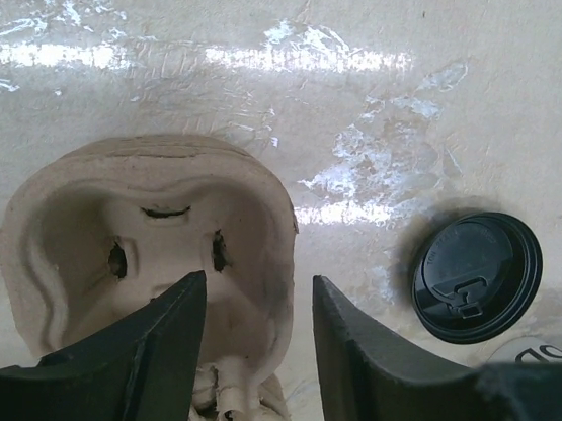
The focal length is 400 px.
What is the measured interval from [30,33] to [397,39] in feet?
0.607

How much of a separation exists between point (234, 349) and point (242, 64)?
14.3cm

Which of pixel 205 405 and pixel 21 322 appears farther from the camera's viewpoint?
pixel 205 405

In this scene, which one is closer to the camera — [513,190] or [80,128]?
[80,128]

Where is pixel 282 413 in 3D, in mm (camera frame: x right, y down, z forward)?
(0, 100, 191)

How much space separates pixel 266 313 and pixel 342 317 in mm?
75

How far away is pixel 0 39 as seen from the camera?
18.3 cm

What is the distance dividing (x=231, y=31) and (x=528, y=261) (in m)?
0.237

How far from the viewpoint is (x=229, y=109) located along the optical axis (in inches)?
8.34

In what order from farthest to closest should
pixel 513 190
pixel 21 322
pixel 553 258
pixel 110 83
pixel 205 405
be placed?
pixel 553 258 > pixel 513 190 > pixel 110 83 > pixel 205 405 > pixel 21 322

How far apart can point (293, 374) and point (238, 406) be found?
0.104 m

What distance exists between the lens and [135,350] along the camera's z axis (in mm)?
77

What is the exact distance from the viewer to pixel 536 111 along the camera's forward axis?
247 millimetres

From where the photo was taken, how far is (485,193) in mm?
258

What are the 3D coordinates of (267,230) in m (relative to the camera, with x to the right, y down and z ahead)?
(-0.005, 0.008, 0.156)

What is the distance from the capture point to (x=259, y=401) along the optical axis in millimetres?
184

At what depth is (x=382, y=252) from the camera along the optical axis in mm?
256

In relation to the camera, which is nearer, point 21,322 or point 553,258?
point 21,322

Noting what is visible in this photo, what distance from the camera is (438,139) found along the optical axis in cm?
24.0

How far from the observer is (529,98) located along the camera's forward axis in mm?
244

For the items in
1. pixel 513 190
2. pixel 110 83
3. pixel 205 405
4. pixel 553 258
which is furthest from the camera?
pixel 553 258

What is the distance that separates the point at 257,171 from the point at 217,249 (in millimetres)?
62

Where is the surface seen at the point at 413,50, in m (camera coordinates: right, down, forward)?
(0.074, -0.090, 0.221)
